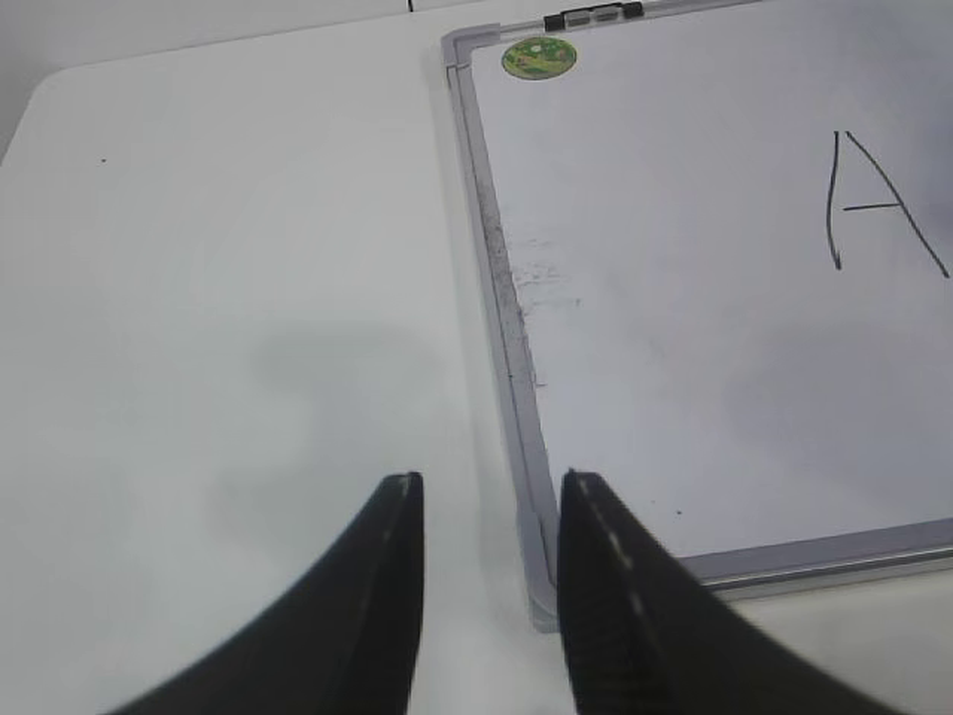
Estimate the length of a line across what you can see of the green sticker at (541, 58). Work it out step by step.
Real span ≈ 5.5 cm
Edge pixels: (502, 58), (575, 58)
Apparent span = 575 - 502 = 73 px
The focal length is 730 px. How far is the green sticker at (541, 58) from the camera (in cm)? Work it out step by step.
Distance from the camera = focal length * real span / apparent span = 730 * 5.5 / 73 = 55.0 cm
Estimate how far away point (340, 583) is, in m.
0.08
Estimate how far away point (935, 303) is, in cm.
37.6
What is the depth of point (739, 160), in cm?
46.1
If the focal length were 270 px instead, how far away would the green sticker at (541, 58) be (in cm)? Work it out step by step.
Distance from the camera = focal length * real span / apparent span = 270 * 5.5 / 73 = 20.3 cm
